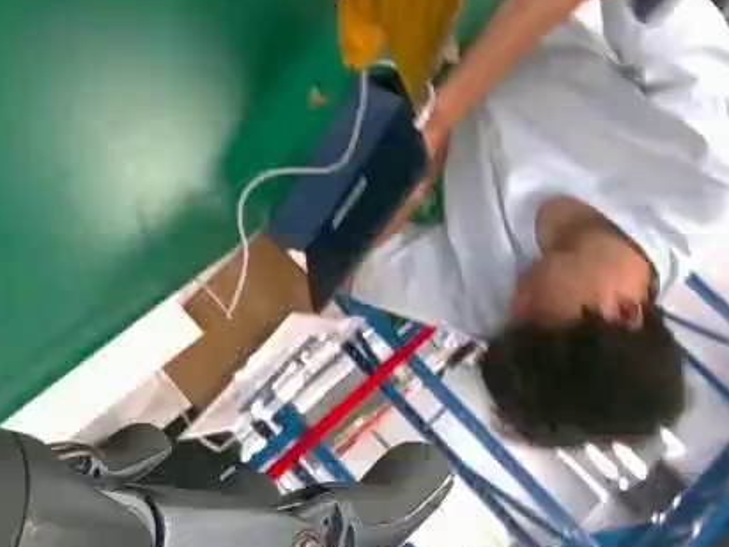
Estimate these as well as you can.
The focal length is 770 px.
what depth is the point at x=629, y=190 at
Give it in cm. Around 99.8 cm.
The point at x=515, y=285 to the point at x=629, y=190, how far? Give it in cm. roughly 18.7 cm
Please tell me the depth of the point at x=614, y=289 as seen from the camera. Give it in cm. The camera is 92.6 cm from the point at x=614, y=289.
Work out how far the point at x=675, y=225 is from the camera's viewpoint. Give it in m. Its depth is about 0.984 m.
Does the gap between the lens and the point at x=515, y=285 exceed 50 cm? Yes
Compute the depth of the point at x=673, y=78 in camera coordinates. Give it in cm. I'd estimate 91.9 cm.
